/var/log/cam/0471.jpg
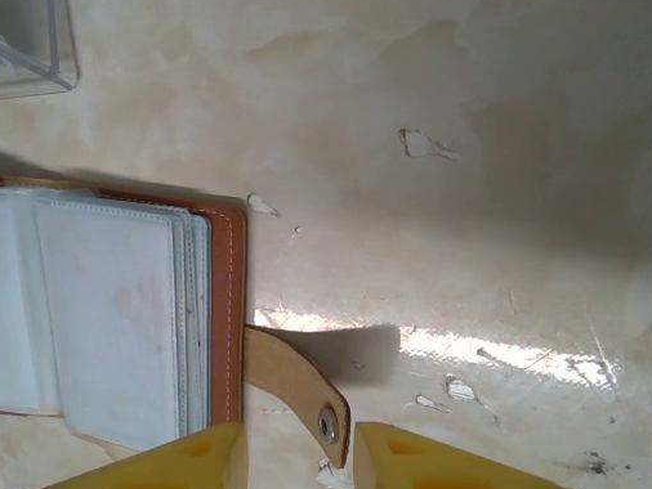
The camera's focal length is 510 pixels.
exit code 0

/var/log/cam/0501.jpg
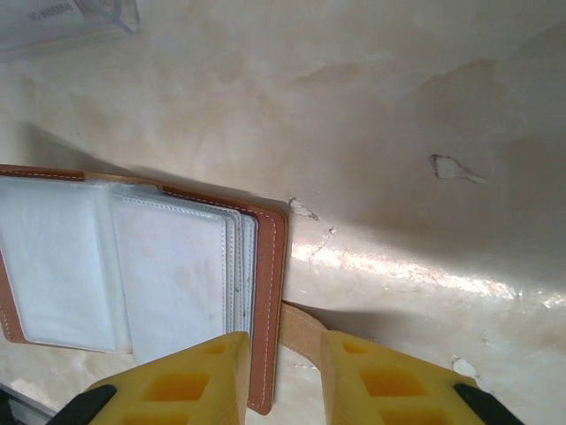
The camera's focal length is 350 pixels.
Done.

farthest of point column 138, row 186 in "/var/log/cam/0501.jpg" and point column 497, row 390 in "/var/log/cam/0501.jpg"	point column 138, row 186 in "/var/log/cam/0501.jpg"
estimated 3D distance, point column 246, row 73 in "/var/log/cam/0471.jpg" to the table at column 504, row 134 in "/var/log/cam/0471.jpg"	7.4 cm
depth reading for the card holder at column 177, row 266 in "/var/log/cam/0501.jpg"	14.8 cm
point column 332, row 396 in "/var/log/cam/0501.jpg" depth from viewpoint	7.3 cm
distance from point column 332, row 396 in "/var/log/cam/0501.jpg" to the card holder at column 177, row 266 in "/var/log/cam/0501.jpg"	9.5 cm
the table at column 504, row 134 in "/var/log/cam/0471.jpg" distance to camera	13.0 cm
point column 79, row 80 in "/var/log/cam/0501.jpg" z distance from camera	15.3 cm
